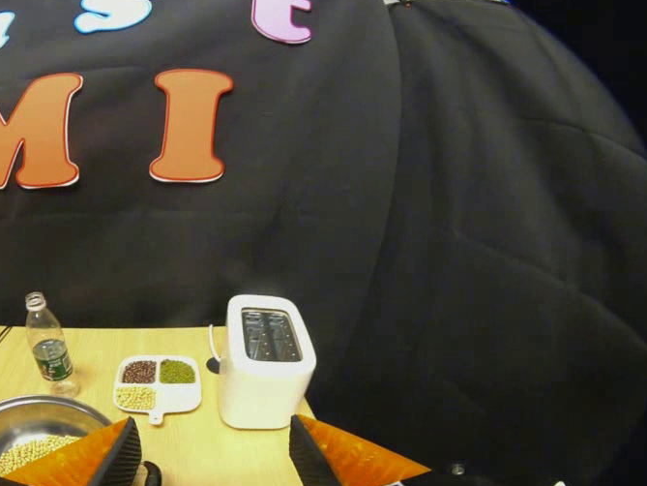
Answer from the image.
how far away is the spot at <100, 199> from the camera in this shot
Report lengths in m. Roughly 0.565 m from the viewpoint.
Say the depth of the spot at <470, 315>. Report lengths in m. The spot at <470, 315> sits about 0.670 m away.
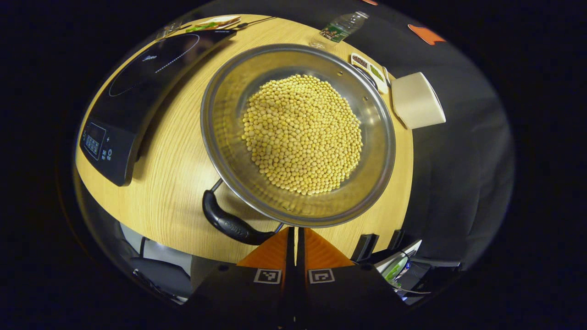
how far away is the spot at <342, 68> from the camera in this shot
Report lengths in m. Roughly 0.177 m from the viewpoint.
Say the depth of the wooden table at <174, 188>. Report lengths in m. The wooden table at <174, 188> sits about 0.124 m away.
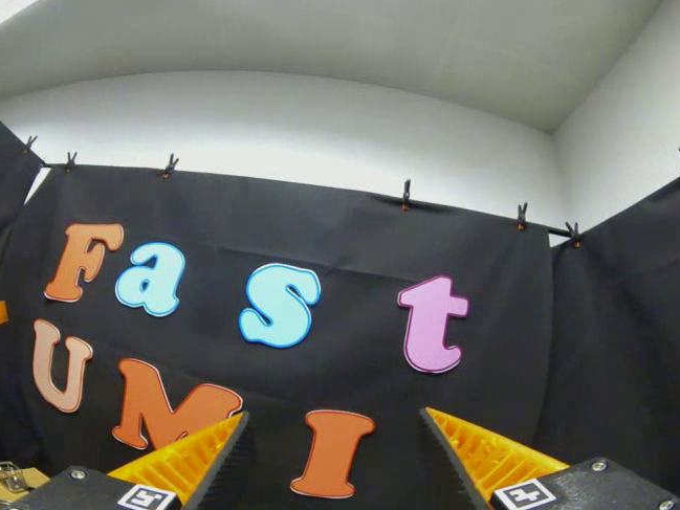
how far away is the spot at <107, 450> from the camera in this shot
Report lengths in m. Roughly 0.620 m from the viewpoint.
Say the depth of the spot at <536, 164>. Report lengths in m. The spot at <536, 164> sits about 1.942 m away.
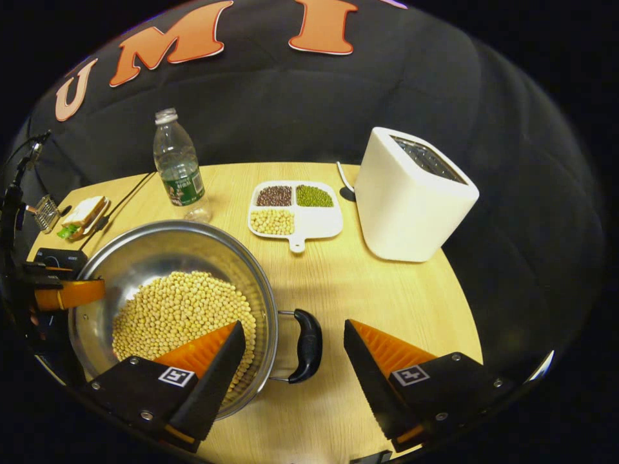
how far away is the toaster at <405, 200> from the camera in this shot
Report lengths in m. Roughly 0.225 m from the viewpoint.
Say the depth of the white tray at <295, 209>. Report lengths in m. The white tray at <295, 209> sits about 0.370 m away.
